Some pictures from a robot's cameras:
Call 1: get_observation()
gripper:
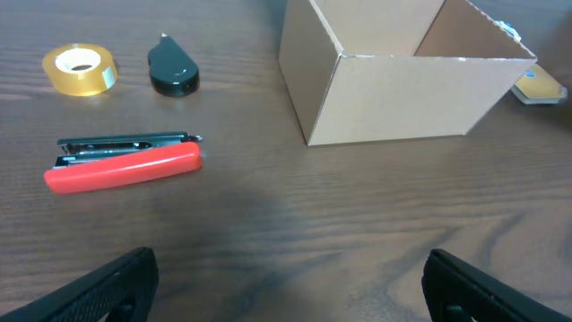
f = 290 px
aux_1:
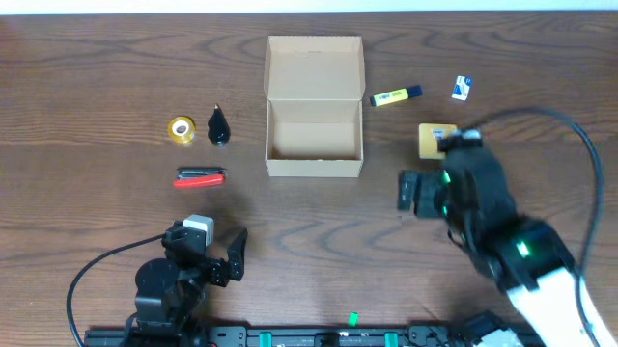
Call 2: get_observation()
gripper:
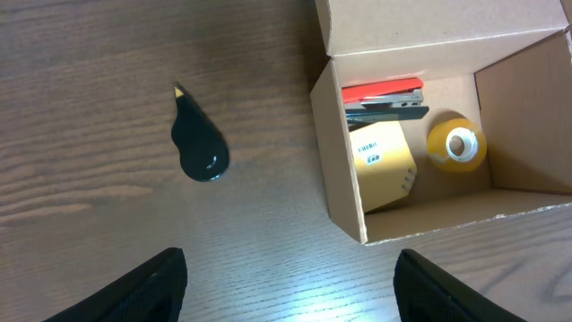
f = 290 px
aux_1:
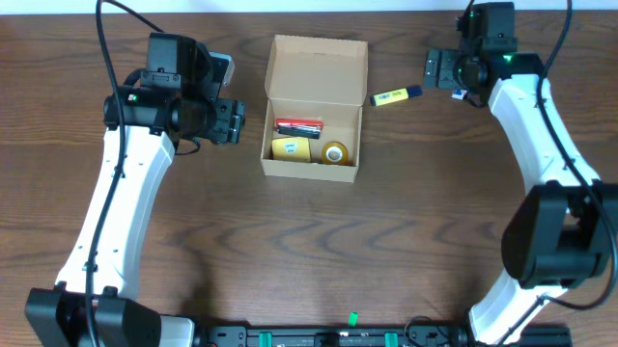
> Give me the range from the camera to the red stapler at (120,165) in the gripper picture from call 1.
~20.9 cm
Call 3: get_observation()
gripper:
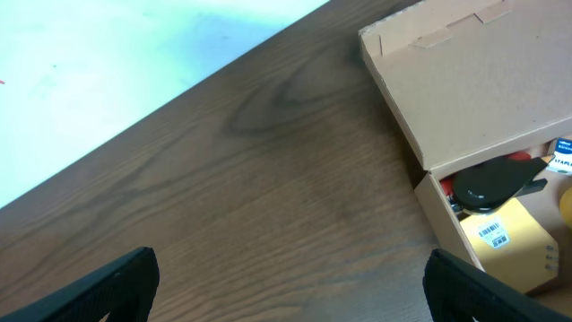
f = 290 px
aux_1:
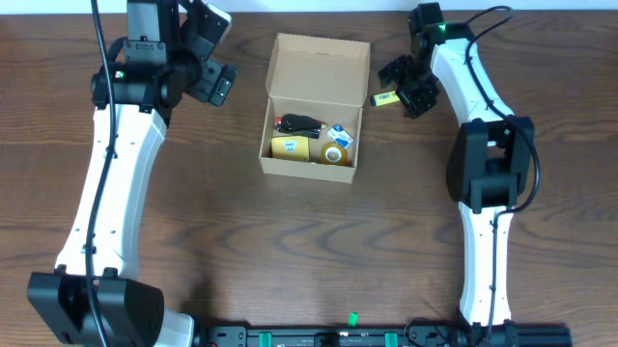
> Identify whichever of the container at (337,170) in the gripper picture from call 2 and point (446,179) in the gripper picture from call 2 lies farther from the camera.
Point (446,179) in the gripper picture from call 2
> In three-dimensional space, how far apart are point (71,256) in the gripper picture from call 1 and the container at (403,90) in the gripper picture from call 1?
~26.7 cm
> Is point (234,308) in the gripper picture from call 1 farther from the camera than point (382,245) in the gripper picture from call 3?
No
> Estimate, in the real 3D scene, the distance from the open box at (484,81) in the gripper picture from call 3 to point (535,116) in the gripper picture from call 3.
~4.9 cm
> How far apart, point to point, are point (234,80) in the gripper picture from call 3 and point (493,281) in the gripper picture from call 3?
~41.9 cm
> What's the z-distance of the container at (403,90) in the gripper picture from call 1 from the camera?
~23.5 cm
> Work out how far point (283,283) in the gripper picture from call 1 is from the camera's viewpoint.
~19.9 cm
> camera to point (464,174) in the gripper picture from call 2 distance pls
~31.3 cm
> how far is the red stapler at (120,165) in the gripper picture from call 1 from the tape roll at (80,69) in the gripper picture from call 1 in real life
~13.0 cm
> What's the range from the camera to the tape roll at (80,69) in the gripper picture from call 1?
~27.0 cm
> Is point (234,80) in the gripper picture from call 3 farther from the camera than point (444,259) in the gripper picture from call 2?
Yes
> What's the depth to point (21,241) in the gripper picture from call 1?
~18.7 cm
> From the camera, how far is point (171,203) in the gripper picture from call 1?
~22.1 cm
